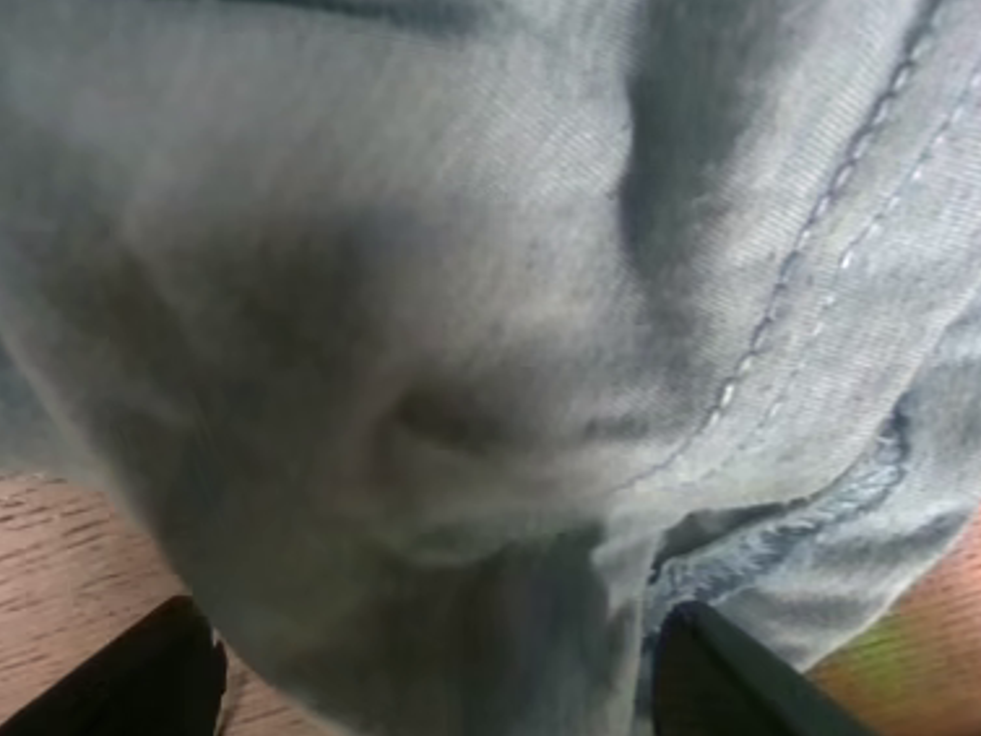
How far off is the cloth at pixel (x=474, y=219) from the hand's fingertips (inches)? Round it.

Something like 2 in.

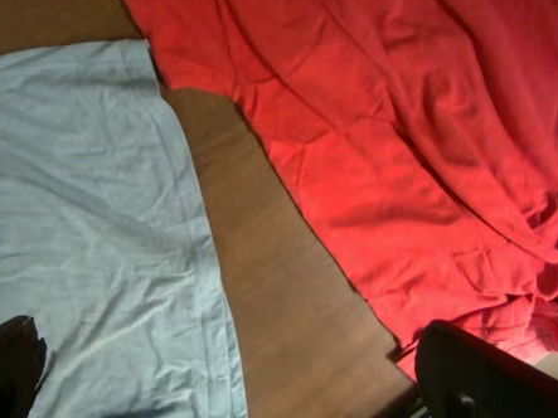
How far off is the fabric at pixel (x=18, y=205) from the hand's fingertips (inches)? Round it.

Something like 13 in.

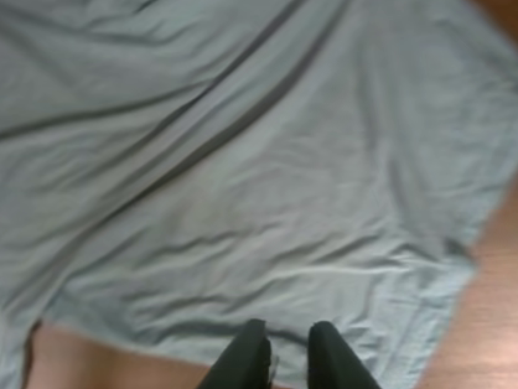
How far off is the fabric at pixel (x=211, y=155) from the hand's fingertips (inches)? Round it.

Something like 12 in.

